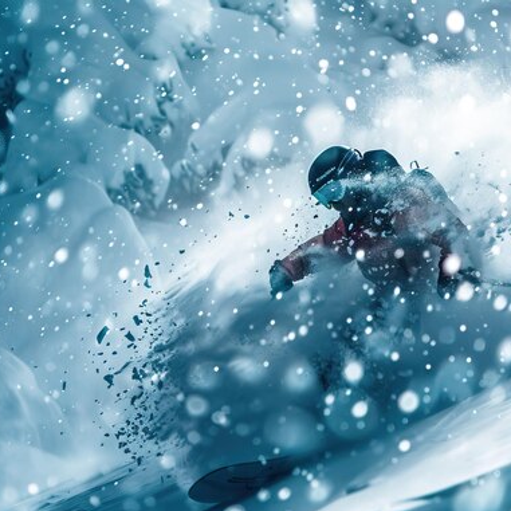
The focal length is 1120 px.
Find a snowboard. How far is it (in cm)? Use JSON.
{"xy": [240, 479], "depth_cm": 478.3}
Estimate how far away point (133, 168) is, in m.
5.347
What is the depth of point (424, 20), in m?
5.387
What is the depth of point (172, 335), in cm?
511.7
